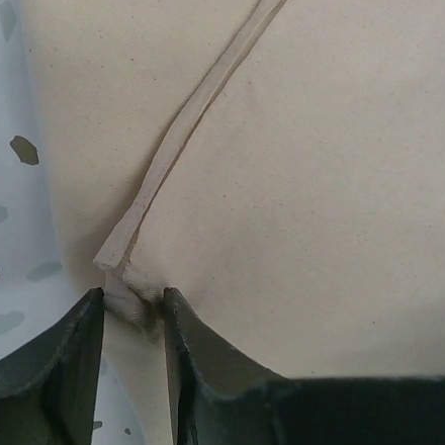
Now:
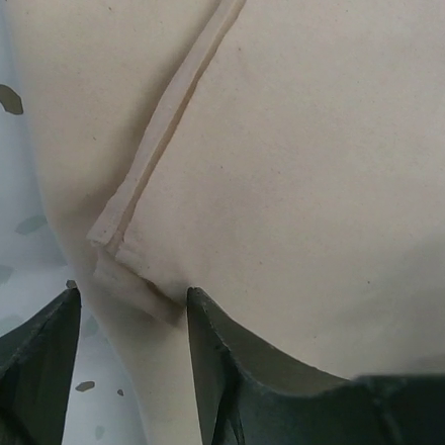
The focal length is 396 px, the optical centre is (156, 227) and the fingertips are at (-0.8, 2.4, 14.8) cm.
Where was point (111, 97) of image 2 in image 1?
[129, 145]
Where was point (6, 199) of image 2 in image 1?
[19, 247]
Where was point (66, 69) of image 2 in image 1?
[87, 120]
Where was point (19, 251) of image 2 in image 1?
[31, 297]
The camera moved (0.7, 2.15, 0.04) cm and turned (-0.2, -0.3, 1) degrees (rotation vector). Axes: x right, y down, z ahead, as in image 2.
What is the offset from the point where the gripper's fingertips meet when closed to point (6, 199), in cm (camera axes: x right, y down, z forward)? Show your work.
Match in image 1: (19, 247)
Lens distortion: small
With the camera's turn undone = (19, 247) rotated by (0.2, 0.3, -1) degrees = (22, 248)
Shift in y = 248 - 199 = 49 px
Pixels from centre = 248 - 227 = 21 px
Depth = (focal length · move down - pixels from centre · move ahead) / shift = (396 · 2.15 - 21 · 0.04) / 49 = (851.4 - 0.84) / 49 = 850.56 / 49 = 17.4 cm
Right of the camera = (x - centre x) · depth / focal length = (6 - 156) · 17.4 / 396 = -6.6 cm
Down from the camera = (y - centre y) · depth / focal length = (199 - 227) · 17.4 / 396 = -1.2 cm
From the fingertips = (right, down, depth) - fingertips = (-6.6, -1.2, 17.4) - (-0.8, 2.4, 14.8) = (-5.8, -3.6, 2.6) cm
Between the fingers? no
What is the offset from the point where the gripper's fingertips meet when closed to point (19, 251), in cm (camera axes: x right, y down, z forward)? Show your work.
Match in image 1: (31, 297)
Lens distortion: small
With the camera's turn undone = (31, 297) rotated by (0.2, 0.3, -1) degrees = (35, 298)
Shift in y = 298 - 251 = 47 px
Pixels from centre = 298 - 227 = 71 px
Depth = (focal length · move down - pixels from centre · move ahead) / shift = (396 · 2.15 - 71 · 0.04) / 47 = (851.4 - 2.84) / 47 = 848.56 / 47 = 18.1 cm
Right of the camera = (x - centre x) · depth / focal length = (19 - 156) · 18.1 / 396 = -6.3 cm
Down from the camera = (y - centre y) · depth / focal length = (251 - 227) · 18.1 / 396 = 1.1 cm
From the fingertips = (right, down, depth) - fingertips = (-6.3, 1.1, 18.1) - (-0.8, 2.4, 14.8) = (-5.5, -1.3, 3.3) cm
Between the fingers? no
